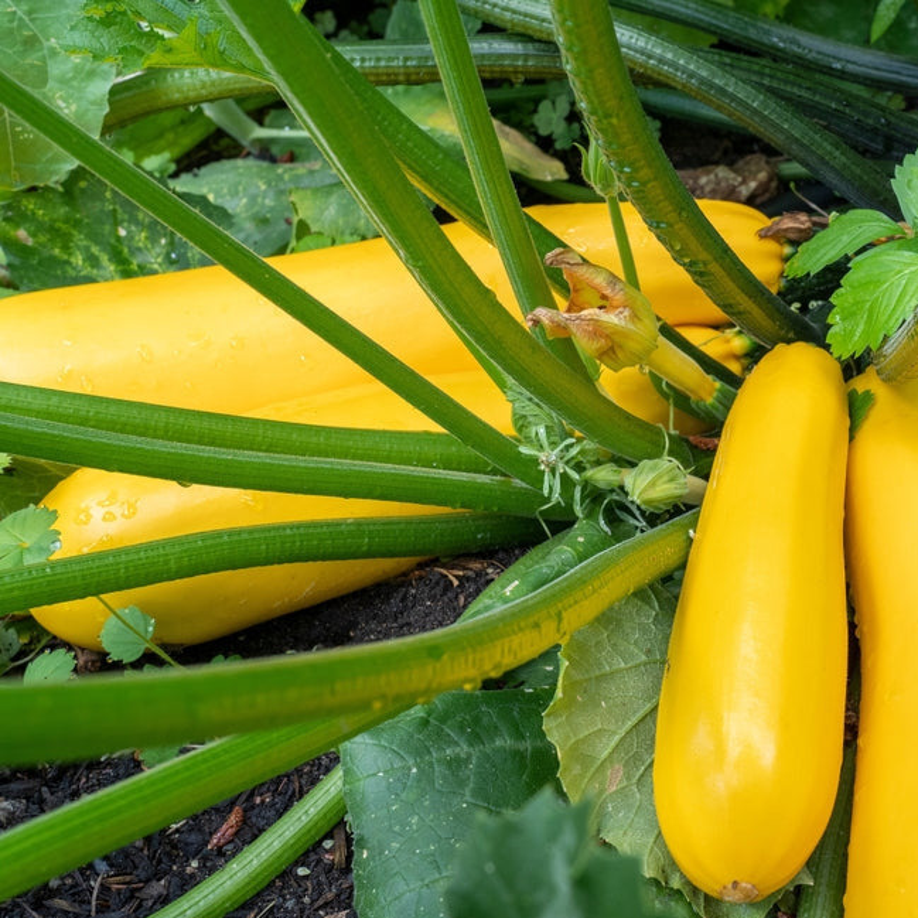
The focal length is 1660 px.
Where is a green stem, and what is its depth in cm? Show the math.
Position in the image: (623, 242)
Endpoints: (610, 195), (635, 289)
Size in pixels = sqrt((635 - 610)^2 + (289 - 195)^2) = 97 px
Physical size: about 3.8 cm
Distance from the camera = focal length * physical size / size in pixels = 1660 * 3.8 / 97 = 65.0 cm
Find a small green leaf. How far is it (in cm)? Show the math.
Position in the image: (840, 241)
Endpoints: (784, 272), (887, 217)
Size in pixels = sqrt((887 - 784)^2 + (272 - 217)^2) = 117 px
Physical size: about 4.2 cm
Distance from the camera = focal length * physical size / size in pixels = 1660 * 4.2 / 117 = 59.6 cm
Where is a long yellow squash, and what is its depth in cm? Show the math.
Position in the image: (760, 641)
Endpoints: (730, 900), (794, 344)
Size in pixels = sqrt((794 - 730)^2 + (900 - 344)^2) = 560 px
Physical size: about 18.8 cm
Distance from the camera = focal length * physical size / size in pixels = 1660 * 18.8 / 560 = 55.7 cm
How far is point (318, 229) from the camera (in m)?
0.81
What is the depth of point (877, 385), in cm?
62.6
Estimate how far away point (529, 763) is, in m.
0.62
